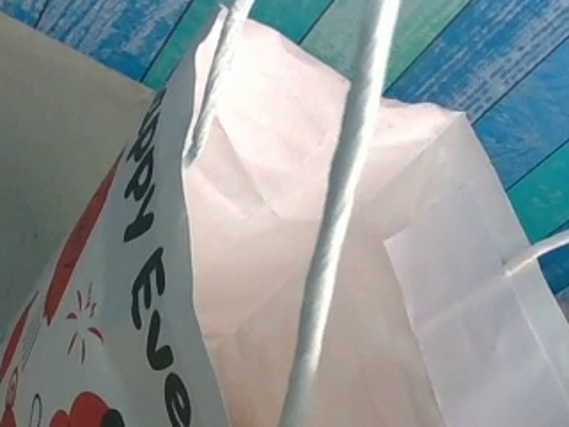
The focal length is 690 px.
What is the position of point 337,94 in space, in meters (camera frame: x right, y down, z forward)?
(0.018, -0.039, 0.234)

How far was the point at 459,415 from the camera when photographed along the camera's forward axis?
0.799 ft

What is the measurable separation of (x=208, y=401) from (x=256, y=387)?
209 millimetres

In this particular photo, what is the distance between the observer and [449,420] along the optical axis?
0.800 ft

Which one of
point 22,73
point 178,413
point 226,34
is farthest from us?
point 22,73

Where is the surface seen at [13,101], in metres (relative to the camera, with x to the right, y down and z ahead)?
(-0.193, -0.078, 0.502)

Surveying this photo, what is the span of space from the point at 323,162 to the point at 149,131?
0.296ft

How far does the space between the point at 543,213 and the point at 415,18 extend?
29.4cm

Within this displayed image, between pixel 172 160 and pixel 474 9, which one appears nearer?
pixel 172 160

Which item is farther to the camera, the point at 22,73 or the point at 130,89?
the point at 130,89

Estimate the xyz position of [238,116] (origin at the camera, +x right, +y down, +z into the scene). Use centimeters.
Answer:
(-1.5, -3.2, 23.4)

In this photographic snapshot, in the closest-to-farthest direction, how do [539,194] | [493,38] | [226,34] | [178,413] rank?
[178,413]
[226,34]
[493,38]
[539,194]

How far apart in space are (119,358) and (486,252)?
0.445ft

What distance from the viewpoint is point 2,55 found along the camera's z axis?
0.523 m

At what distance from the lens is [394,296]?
0.273 m

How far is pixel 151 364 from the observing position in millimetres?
155

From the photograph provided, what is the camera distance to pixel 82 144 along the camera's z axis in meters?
0.518

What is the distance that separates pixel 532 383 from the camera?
23.2 cm

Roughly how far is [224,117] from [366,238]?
0.086m

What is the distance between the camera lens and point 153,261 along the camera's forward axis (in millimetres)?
157

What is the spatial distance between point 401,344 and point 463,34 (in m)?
0.410

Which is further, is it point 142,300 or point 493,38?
point 493,38

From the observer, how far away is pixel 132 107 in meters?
0.577
